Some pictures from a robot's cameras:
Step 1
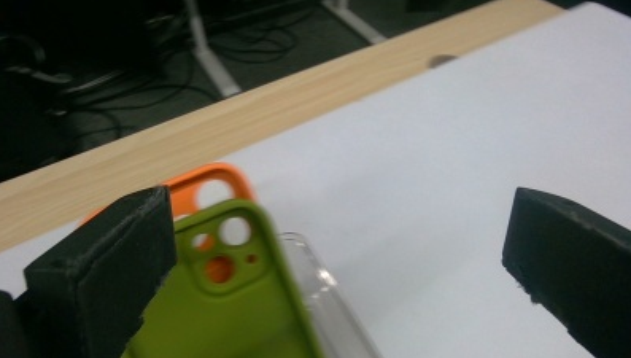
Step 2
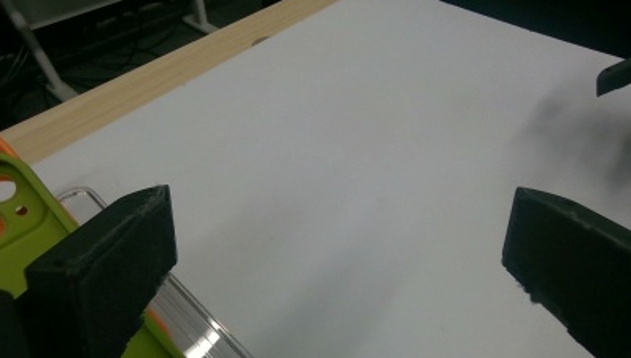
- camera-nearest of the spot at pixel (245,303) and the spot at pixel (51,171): The spot at pixel (245,303).
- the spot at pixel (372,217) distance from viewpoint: 11 in.
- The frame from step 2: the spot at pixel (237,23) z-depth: 20 in.
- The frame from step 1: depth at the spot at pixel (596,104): 14 in.
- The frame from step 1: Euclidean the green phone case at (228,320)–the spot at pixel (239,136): 9 in.
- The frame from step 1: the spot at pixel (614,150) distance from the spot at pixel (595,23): 9 in.
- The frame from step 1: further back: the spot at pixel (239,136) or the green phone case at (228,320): The spot at pixel (239,136).
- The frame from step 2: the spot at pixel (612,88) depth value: 12 in.
